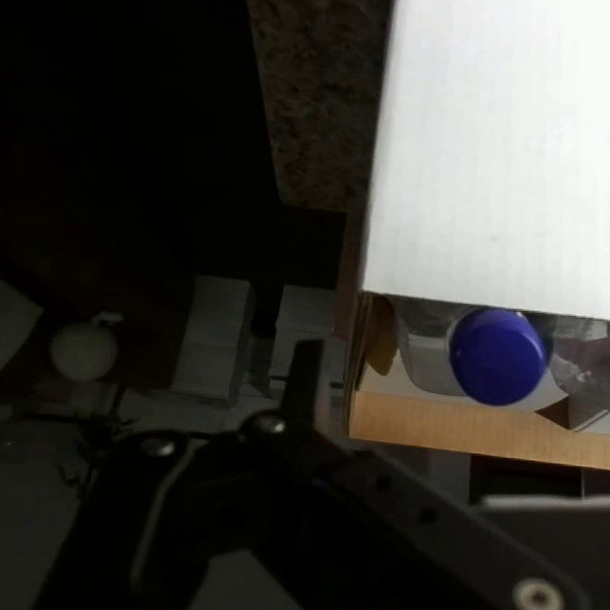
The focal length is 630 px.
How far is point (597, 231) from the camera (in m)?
0.229
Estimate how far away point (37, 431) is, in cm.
347.8
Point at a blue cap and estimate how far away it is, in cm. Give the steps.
Pixel: (497, 350)
Opposite edges: (475, 312), (519, 400)
Size in pixels = √((519 - 475)² + (400 - 312)²) = 98 px
True size ≈ 3.2 cm
Distance = focal length · true size / size in pixels = 630 · 3.2 / 98 = 20.6 cm
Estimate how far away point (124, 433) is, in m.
3.323
